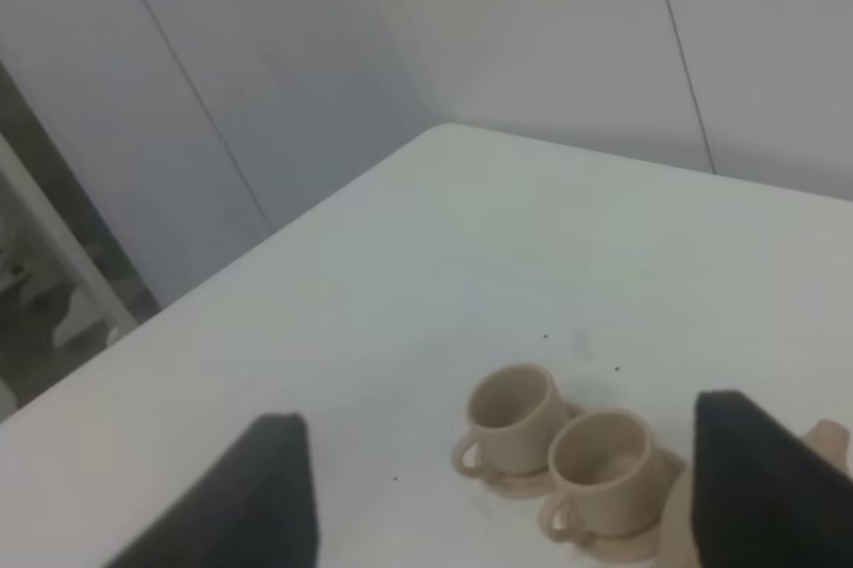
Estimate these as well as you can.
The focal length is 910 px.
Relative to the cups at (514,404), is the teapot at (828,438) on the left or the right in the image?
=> right
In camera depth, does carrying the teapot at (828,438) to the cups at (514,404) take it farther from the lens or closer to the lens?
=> farther
